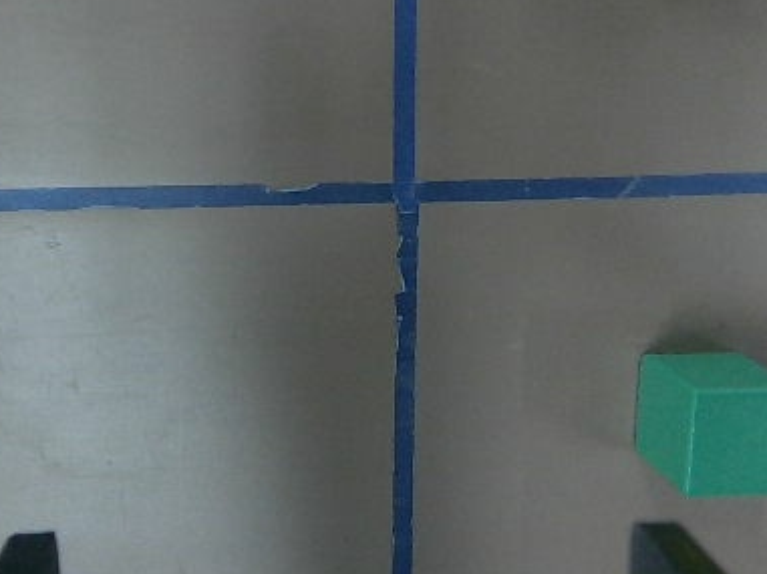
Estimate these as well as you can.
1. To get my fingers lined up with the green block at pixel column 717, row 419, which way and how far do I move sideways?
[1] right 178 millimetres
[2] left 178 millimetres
[1] right 178 millimetres
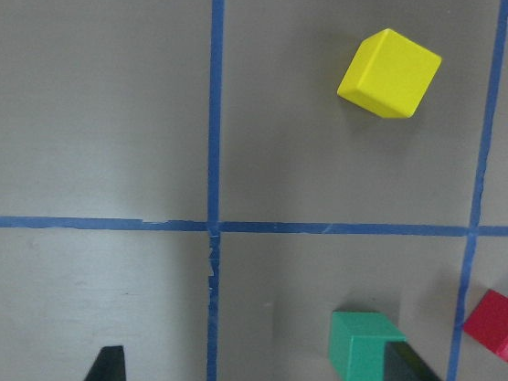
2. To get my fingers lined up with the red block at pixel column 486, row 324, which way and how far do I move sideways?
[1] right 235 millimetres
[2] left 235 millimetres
[1] right 235 millimetres
